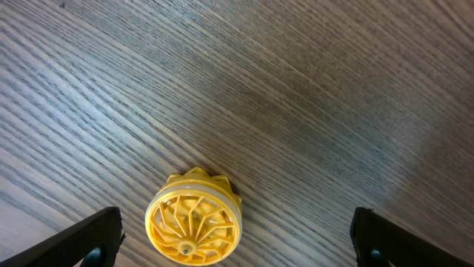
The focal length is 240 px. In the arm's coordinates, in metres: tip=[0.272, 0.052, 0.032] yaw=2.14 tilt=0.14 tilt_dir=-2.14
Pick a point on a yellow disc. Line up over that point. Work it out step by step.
Yellow disc: pixel (193, 215)
Where the gripper would land: (240, 168)
Gap right in the image ≈ -0.022 m
Gap up in the image ≈ -0.017 m
Image right, in the arm's axes = (cos(yaw), sin(yaw)) = (cos(2.14), sin(2.14)) = (-0.539, 0.842)
Image up, in the arm's axes = (-sin(yaw), cos(yaw)) = (-0.842, -0.539)
Move = gap right * image right + gap up * image up = -0.022 * (-0.539, 0.842) + (-0.017) * (-0.842, -0.539) = (0.026, -0.009) m
Goal = tip + move = (0.272, 0.052) + (0.026, -0.009) = (0.298, 0.043) m
Length of the move = sqrt(0.026^2 + (-0.009)^2) = 0.028 m
Lined up to begin with (within 0.02 m)? 0.028 >= 0.02, so no
